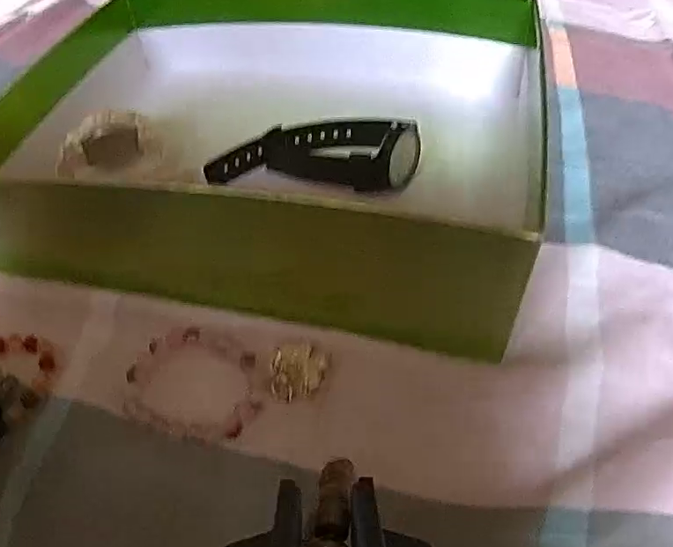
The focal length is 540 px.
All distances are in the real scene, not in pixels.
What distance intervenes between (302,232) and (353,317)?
0.046 meters

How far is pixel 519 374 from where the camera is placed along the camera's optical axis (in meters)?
0.201

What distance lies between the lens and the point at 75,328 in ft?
0.759

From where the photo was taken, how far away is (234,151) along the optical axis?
278 millimetres

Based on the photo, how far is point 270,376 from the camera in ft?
0.683

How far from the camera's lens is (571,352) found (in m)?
0.205

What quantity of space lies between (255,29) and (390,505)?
0.302 meters

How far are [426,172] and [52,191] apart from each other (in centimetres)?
18.1

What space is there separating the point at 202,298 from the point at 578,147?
0.224m

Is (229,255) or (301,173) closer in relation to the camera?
(229,255)

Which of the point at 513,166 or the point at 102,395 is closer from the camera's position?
the point at 102,395

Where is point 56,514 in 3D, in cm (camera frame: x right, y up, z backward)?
(-11.0, -9.0, -17.6)

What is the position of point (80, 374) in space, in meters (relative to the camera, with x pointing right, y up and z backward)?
(-0.112, -0.041, -0.216)

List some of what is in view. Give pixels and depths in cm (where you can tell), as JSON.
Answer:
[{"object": "green box", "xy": [248, 261], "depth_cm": 19.7}, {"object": "brown bead bracelet", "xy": [328, 535]}, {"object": "gold charm", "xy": [299, 370], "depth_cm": 20.3}, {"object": "pink bead bracelet", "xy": [196, 385]}, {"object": "black watch", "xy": [328, 156], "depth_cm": 26.6}, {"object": "pale bracelet", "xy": [108, 141]}]

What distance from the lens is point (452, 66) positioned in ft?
1.050

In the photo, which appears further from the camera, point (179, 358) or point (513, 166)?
point (513, 166)

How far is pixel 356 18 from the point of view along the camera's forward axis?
31.3 cm

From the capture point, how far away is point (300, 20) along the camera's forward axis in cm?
32.4
